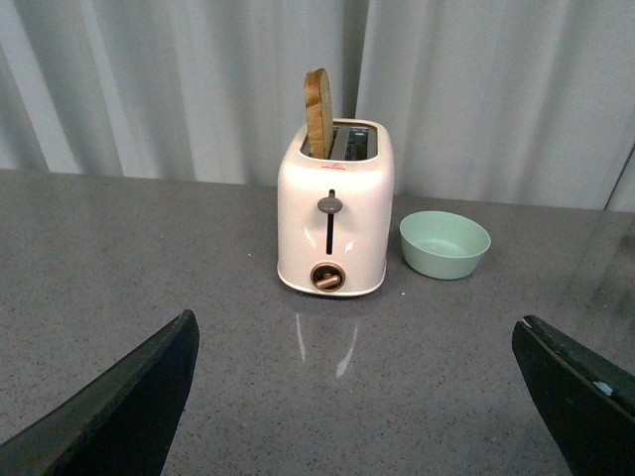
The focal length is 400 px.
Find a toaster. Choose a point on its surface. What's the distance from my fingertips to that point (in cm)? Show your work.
Where the fingertips would meet: at (351, 327), depth: about 10.2 cm
Toaster: at (335, 198), depth: about 38.9 cm
Ahead = object depth - fingertip depth = 38.9 - 10.2 = 28.7 cm
Right of the fingertips: about 0.9 cm
Down from the fingertips: about -6.5 cm
Distance = sqrt(ahead^2 + right^2 + down^2) = sqrt(28.7^2 + 0.9^2 + (-6.5)^2) = 29.4 cm
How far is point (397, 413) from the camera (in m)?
0.352
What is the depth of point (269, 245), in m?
0.582
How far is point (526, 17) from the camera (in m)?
0.565
